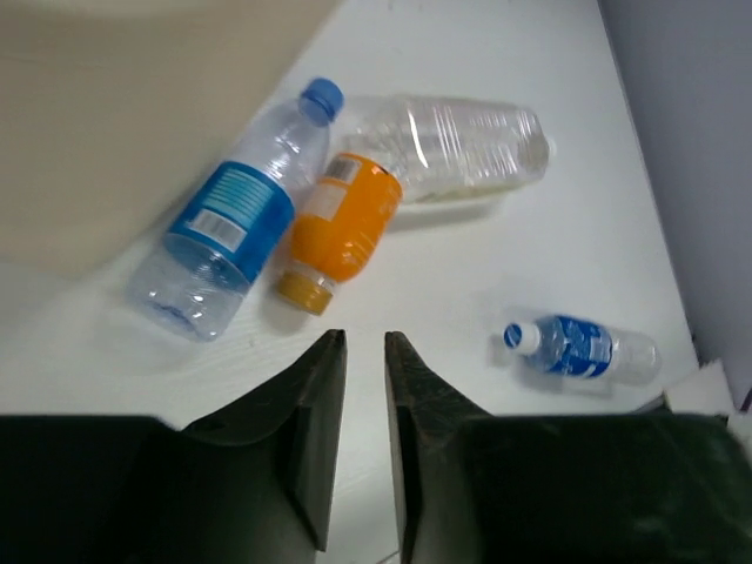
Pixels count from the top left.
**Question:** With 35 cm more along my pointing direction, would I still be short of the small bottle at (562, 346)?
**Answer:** no

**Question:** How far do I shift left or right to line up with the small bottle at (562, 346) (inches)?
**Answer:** Around 7.2 in right.

